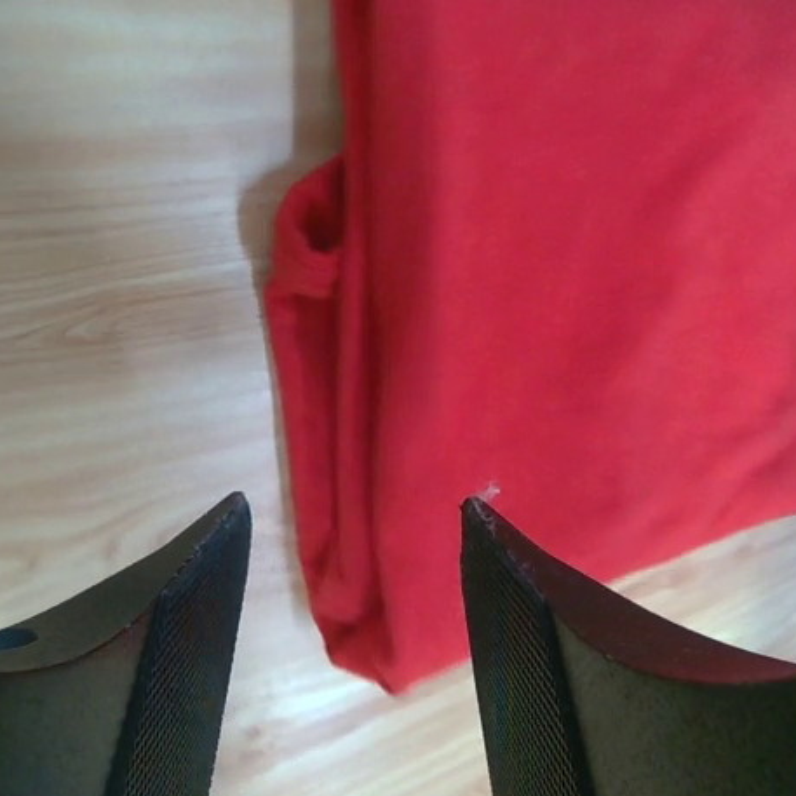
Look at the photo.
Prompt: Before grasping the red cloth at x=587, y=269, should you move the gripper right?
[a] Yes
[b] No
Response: [a]

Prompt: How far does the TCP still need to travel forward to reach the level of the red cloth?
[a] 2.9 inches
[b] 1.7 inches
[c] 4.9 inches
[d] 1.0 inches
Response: [a]

